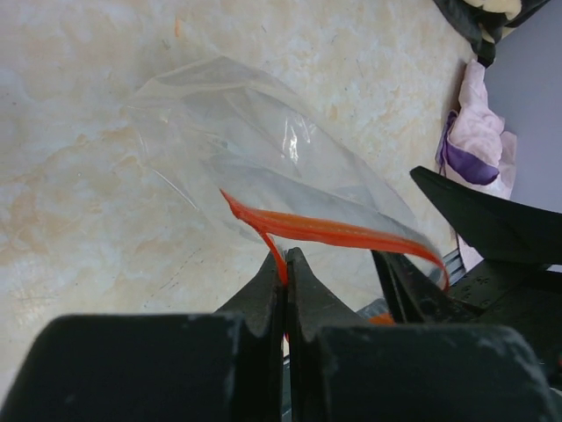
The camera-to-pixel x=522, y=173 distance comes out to 69.7 cm.
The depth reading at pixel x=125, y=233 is 27.3 cm.
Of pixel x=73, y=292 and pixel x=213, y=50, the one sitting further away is pixel x=213, y=50.
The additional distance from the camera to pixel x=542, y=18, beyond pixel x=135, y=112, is 35.9 cm.
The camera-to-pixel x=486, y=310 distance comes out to 18.3 cm.
